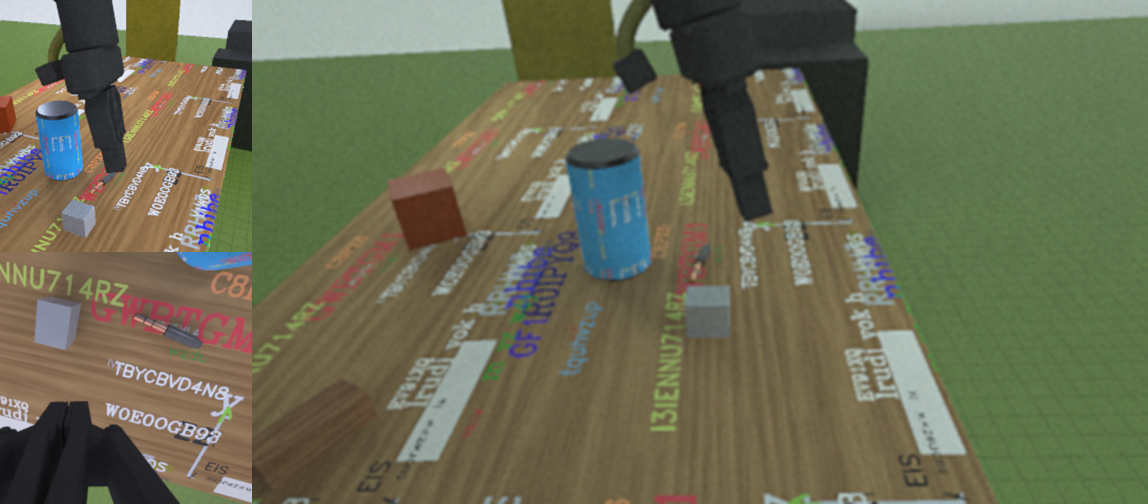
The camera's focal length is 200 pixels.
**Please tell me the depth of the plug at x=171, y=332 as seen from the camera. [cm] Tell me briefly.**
The depth of the plug at x=171, y=332 is 17.8 cm.

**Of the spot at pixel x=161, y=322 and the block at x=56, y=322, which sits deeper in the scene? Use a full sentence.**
Between the spot at pixel x=161, y=322 and the block at x=56, y=322, the object deeper in the scene is the spot at pixel x=161, y=322.

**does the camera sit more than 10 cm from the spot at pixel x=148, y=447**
Yes

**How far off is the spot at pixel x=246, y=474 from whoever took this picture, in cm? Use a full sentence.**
In this image, the depth of the spot at pixel x=246, y=474 is roughly 25.6 cm.

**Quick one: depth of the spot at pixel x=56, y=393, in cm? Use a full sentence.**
Along the camera's viewing axis, the spot at pixel x=56, y=393 is 21.7 cm out.

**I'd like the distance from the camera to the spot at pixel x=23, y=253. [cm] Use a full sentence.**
The picture puts the spot at pixel x=23, y=253 at a depth of 16.0 cm.

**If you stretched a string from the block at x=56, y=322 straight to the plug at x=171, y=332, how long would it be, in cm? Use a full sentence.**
From the block at x=56, y=322 to the plug at x=171, y=332 it is 9.5 cm.

